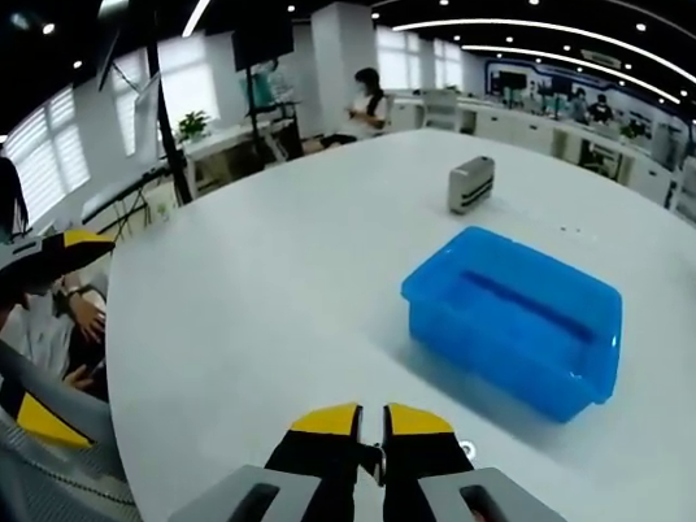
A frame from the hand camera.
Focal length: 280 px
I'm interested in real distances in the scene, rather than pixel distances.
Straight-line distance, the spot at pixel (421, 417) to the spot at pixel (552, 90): 583.1 centimetres.
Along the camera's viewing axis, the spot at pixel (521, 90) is 372.3 centimetres out.
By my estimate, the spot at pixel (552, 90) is 324.9 centimetres from the camera.
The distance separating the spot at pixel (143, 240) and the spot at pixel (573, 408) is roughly 68.5 centimetres.
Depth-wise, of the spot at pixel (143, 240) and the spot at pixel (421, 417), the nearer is the spot at pixel (421, 417).
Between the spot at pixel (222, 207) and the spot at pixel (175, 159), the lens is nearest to the spot at pixel (222, 207).
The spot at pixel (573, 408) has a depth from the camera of 11.2 centimetres.
